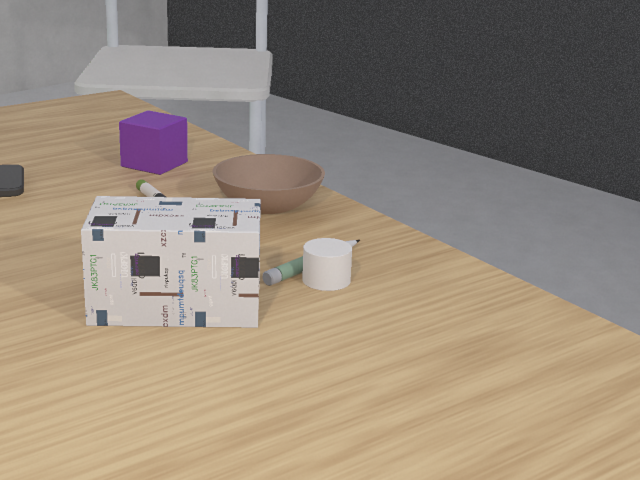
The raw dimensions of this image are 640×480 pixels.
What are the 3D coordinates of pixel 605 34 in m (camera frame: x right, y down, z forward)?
(0.824, -0.593, 3.083)

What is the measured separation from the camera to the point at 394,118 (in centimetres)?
372.5

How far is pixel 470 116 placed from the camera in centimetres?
349.4

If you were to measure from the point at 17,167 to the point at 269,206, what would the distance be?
0.881 ft

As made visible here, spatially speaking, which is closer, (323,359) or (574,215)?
(323,359)

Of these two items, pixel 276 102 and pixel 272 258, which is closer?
pixel 272 258

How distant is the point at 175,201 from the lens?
78.0 cm

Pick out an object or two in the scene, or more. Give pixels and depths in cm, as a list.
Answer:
- bowl [269, 177]: 101.8 cm
- box [172, 262]: 73.7 cm

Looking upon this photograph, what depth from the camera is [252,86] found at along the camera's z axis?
7.904 feet

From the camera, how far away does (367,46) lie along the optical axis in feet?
12.228

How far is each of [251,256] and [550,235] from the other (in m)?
2.239

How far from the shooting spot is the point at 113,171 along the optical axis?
41.75 inches

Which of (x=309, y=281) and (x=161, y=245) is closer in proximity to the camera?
(x=161, y=245)

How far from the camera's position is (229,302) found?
750 millimetres

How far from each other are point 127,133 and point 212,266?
35.8cm

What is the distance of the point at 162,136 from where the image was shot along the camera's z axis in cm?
104.3

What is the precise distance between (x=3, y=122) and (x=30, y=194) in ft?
0.800

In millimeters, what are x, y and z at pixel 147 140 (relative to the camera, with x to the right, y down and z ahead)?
(-169, -97, 1046)
